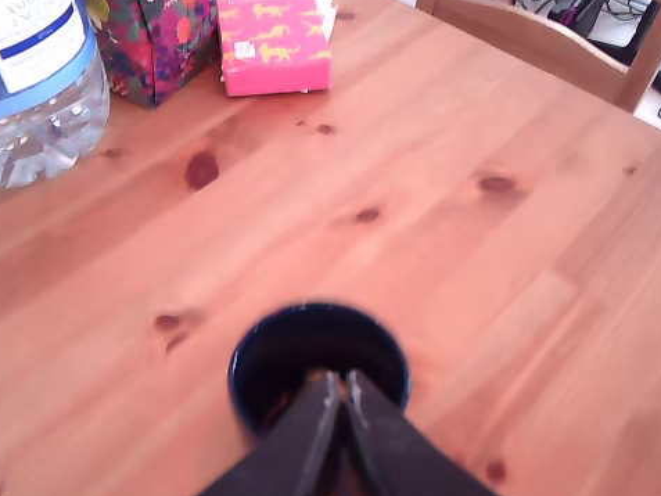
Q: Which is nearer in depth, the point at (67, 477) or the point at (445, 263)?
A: The point at (67, 477)
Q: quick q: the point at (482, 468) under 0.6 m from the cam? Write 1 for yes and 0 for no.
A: 1
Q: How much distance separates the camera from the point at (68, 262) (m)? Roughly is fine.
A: Around 0.43 m
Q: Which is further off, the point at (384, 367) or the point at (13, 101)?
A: The point at (13, 101)
